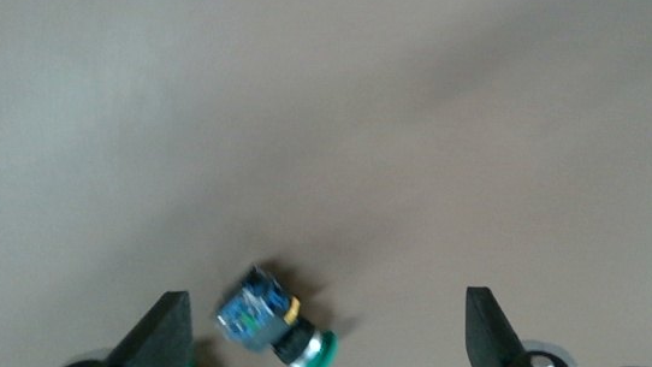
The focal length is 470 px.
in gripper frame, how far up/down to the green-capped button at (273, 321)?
down 7.4cm
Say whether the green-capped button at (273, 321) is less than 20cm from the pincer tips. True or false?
true
